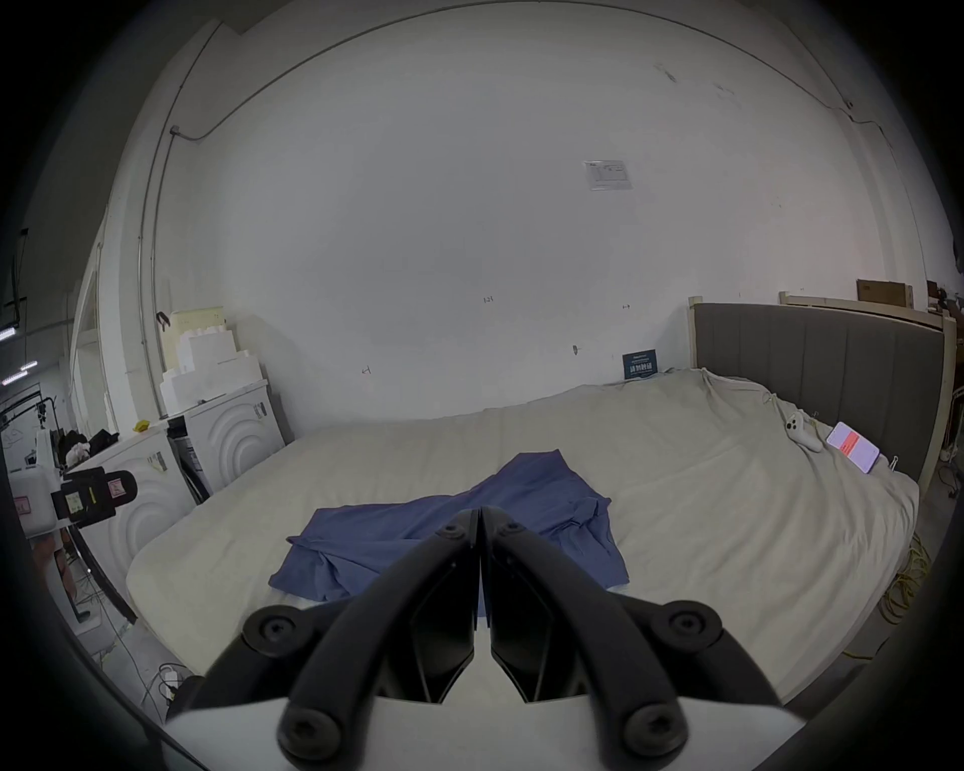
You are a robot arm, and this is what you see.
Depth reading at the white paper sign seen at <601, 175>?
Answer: Its depth is about 1015 mm.
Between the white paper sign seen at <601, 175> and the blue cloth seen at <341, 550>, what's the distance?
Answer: I get 1644 mm.
